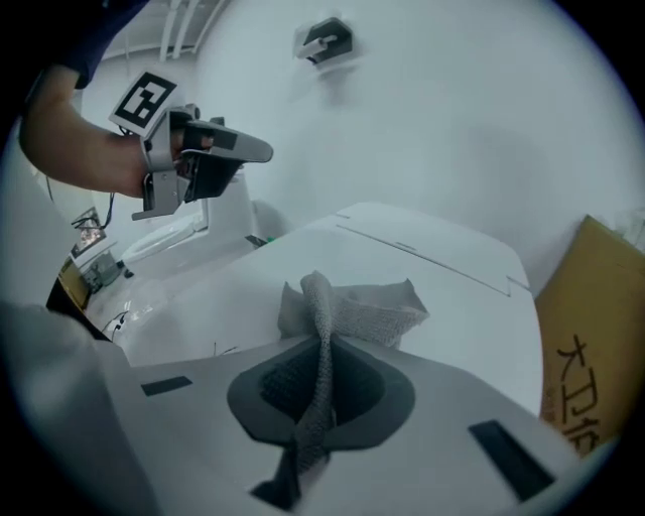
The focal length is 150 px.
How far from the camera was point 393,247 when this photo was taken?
0.729ft

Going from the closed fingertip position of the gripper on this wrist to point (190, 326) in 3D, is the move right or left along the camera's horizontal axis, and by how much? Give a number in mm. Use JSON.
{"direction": "left", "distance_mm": 137}

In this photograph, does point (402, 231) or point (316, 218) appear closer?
point (402, 231)

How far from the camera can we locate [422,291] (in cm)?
15.1

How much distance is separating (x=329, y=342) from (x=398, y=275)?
0.122m

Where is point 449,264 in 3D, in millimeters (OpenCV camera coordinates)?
(177, 8, 181)

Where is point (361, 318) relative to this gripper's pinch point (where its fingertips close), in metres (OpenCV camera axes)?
(0.036, -0.005, 0.009)

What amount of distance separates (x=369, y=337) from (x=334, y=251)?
13.6cm

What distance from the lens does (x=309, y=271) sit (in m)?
0.190

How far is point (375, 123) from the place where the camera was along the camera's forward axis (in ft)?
1.221

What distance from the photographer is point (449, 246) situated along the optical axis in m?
0.215

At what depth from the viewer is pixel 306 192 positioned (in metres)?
0.711

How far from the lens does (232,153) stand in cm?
13.7

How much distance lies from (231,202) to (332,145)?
507mm

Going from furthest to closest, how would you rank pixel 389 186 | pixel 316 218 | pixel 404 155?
pixel 316 218 > pixel 389 186 > pixel 404 155

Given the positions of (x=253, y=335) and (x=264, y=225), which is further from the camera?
(x=264, y=225)

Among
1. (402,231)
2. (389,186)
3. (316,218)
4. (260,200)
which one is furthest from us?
(260,200)

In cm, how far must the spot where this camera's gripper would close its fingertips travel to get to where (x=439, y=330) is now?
11.3

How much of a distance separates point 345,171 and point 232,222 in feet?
1.854

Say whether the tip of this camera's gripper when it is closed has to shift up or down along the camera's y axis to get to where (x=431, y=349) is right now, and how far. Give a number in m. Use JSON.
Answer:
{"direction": "down", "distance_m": 0.022}

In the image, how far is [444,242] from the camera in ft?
0.740

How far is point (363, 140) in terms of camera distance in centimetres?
42.7

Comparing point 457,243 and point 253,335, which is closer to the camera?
point 253,335

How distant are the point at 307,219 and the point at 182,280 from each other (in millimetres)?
750

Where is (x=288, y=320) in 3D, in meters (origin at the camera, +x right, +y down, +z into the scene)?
(-0.032, 0.055, 0.128)

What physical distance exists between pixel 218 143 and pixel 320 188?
0.561 m

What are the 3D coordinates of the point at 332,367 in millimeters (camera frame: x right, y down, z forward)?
(5, 73, 90)
